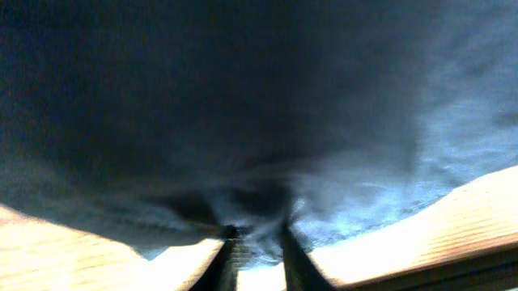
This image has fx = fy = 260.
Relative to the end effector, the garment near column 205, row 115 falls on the left.
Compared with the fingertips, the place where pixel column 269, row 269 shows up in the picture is lower.
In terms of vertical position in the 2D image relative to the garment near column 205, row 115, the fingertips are further down.
